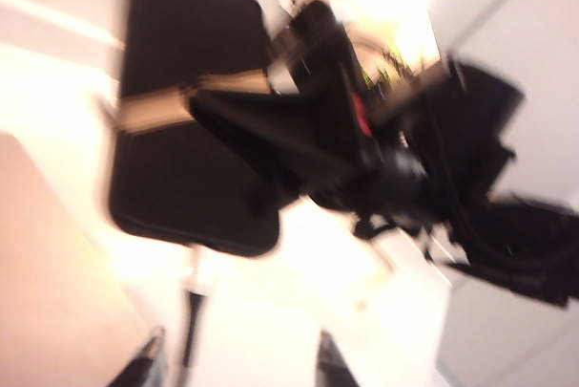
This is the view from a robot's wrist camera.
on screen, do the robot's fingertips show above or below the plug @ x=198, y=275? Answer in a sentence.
The robot's fingertips appear below the plug @ x=198, y=275 in the 2D image.
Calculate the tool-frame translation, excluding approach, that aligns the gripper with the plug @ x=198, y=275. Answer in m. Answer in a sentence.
It's 0.023m to the left and 0.036m down.
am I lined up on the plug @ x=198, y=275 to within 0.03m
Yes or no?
No.
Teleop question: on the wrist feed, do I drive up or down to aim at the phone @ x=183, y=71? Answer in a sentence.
Go up.
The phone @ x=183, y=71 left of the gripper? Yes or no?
Yes.
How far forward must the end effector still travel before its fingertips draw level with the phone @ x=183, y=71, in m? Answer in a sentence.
I'd say 0.132m.
